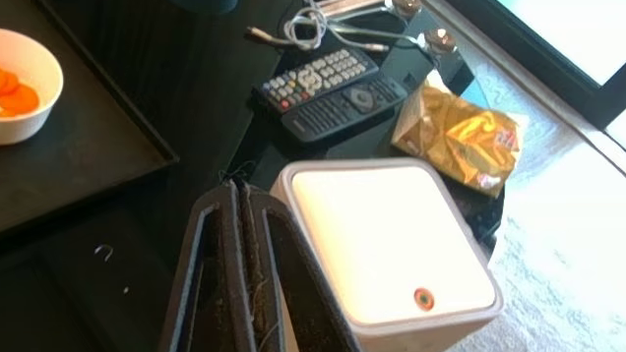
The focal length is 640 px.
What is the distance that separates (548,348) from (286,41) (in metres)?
0.887

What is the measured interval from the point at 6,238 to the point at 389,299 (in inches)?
12.26

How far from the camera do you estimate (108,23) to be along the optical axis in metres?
0.724

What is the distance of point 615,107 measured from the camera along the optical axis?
6.389 feet

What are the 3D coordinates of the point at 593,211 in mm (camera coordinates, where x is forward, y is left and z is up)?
(1712, -678, -95)

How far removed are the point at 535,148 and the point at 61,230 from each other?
1.517 metres

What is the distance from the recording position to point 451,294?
50.1 centimetres

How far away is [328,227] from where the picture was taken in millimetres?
492

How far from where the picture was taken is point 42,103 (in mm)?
580

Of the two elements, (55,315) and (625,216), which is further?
(625,216)

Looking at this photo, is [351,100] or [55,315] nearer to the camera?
[55,315]

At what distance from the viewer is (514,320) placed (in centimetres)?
136.7

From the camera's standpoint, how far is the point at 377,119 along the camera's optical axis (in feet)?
2.634

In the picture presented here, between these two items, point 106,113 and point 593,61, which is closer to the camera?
point 106,113

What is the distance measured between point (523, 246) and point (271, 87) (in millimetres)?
964

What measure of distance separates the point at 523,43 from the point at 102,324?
180.7 centimetres

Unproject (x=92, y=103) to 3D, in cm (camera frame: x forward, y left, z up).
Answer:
(61.9, 22.4, 7.4)

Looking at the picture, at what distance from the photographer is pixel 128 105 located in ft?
2.056

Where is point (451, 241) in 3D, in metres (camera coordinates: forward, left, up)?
(0.535, -0.108, -0.054)

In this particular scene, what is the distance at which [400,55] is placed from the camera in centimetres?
93.0

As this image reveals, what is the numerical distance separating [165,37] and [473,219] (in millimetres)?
412

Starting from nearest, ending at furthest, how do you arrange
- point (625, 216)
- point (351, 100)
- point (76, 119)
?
point (76, 119), point (351, 100), point (625, 216)

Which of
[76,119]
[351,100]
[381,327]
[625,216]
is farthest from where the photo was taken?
[625,216]
